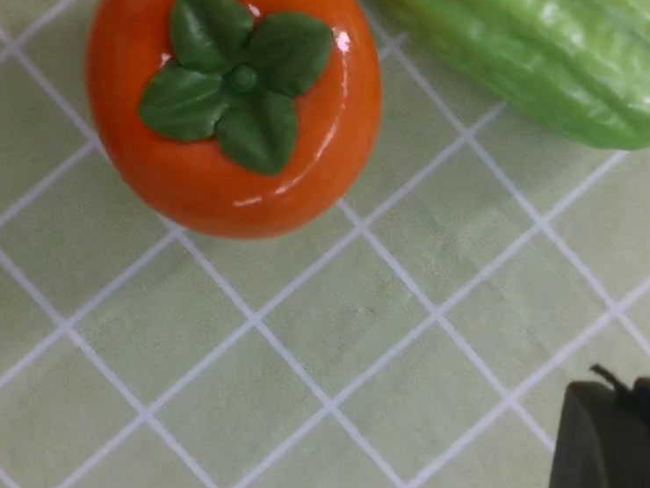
Input: Pixel <33, 11> is how far from the ridged green toy cucumber located at <513, 26>?
Options: 0.15 meters | 0.08 meters | 0.04 meters
Output: 0.15 meters
Input: How far into the scene is the green leaf cap located at <234, 79>, counting from the camera?
Options: 0.11 meters | 0.36 meters | 0.20 meters | 0.06 meters
Output: 0.20 meters
Input: What's the camera's distance to the ridged green toy cucumber located at <513, 26>?
Options: 0.16 meters | 0.23 meters
Output: 0.23 meters
Input: Find the distance between pixel <491, 72> and the camera.
Options: 0.49 meters | 0.24 meters
Output: 0.24 meters
Input: How far away does pixel <168, 277> sit from the point where this was shot?
Options: 0.26 meters | 0.50 meters | 0.14 meters
Output: 0.26 meters
